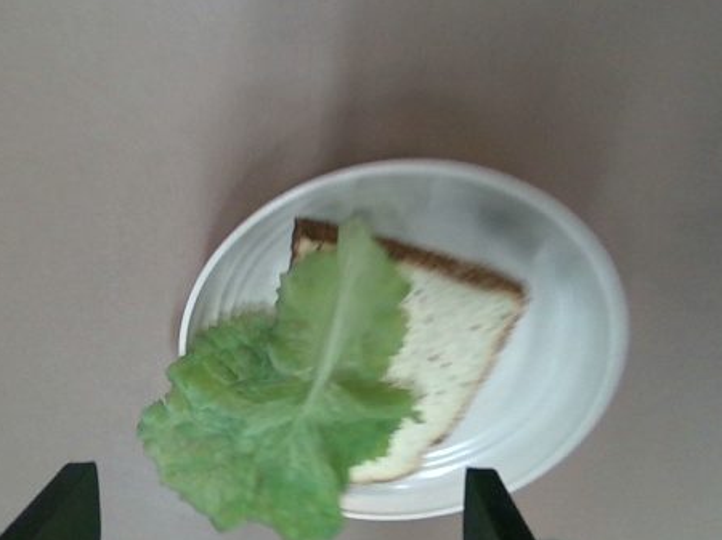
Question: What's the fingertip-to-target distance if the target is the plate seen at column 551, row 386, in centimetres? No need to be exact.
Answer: 19 cm

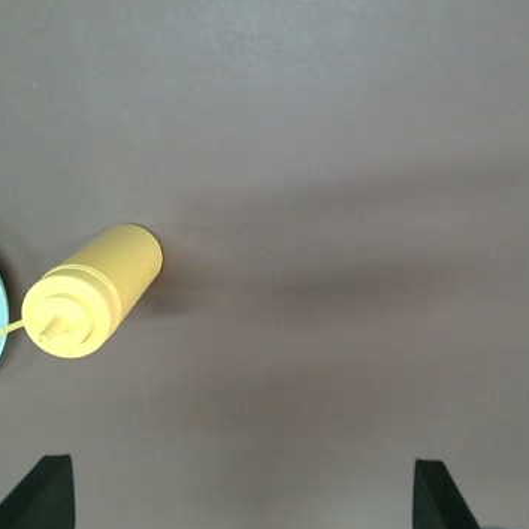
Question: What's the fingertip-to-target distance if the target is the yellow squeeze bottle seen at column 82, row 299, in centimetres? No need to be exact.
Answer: 27 cm

